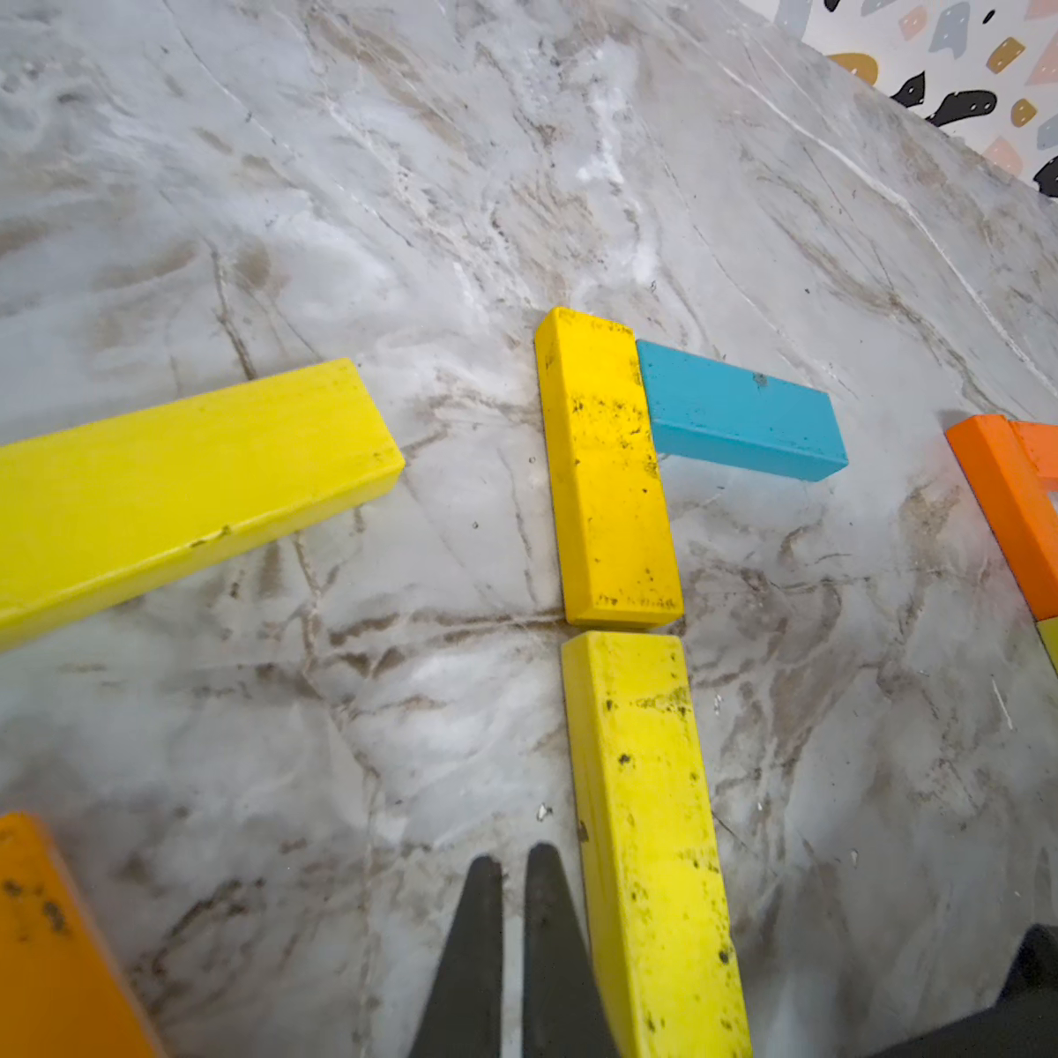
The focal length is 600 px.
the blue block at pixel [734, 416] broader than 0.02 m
Yes

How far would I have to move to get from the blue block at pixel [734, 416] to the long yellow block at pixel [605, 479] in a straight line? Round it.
0.06 m

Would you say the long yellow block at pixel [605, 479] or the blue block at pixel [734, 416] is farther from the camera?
The blue block

